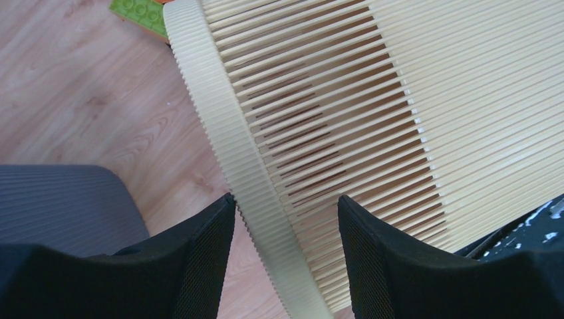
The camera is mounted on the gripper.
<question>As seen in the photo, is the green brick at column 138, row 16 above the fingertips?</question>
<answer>yes</answer>
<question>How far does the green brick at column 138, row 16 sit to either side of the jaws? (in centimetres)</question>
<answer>left 17.5 cm</answer>
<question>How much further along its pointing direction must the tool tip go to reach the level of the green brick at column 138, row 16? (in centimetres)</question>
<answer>25.3 cm</answer>
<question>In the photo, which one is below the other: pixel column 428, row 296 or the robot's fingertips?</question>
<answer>pixel column 428, row 296</answer>
